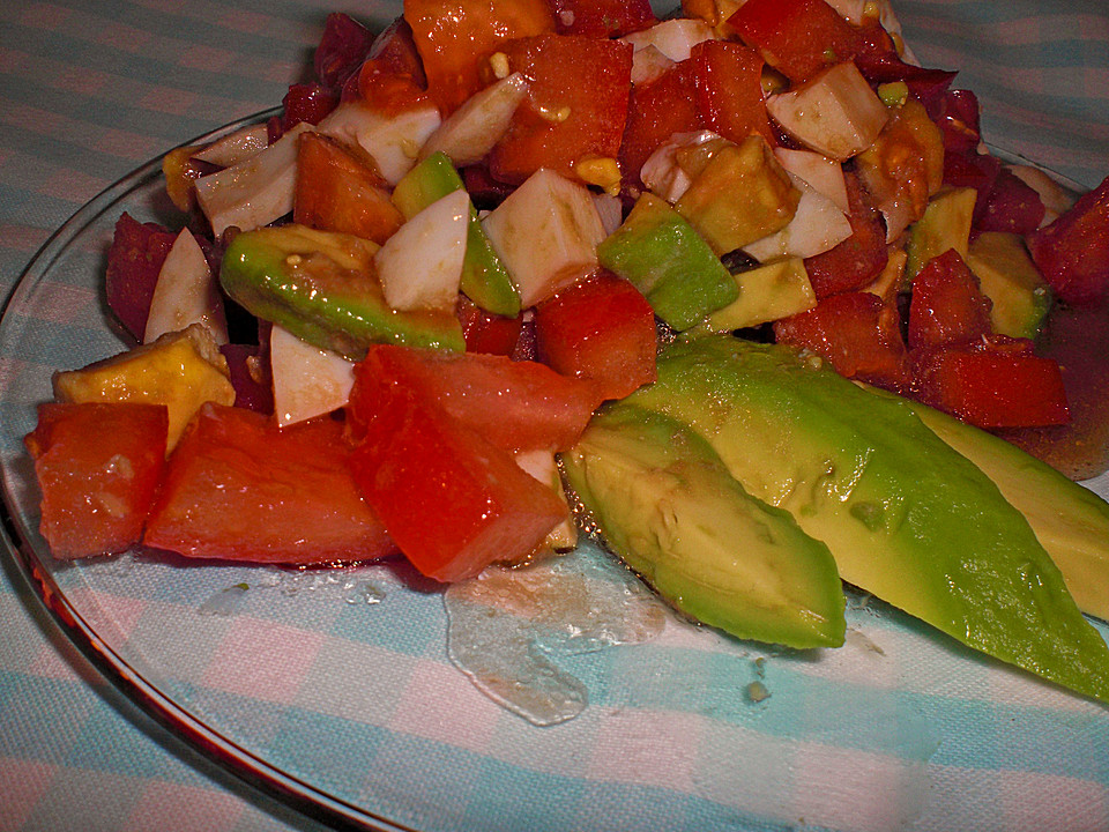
The surface at 731,595 sits 7.7 inches from the camera.
The diced tomato at pixel 263,495 sits 7.7 inches from the camera.
The surface at 142,511 sits 7.8 inches from the camera.
The avocado chunk at pixel 704,533 sits 7.8 inches from the camera.
The surface at 840,89 sits 9.3 inches from the camera.
The surface at 1003,602 sits 7.7 inches from the camera.
A string stretched from the avocado chunk at pixel 704,533 to the diced tomato at pixel 263,495 would measure 2.6 inches.
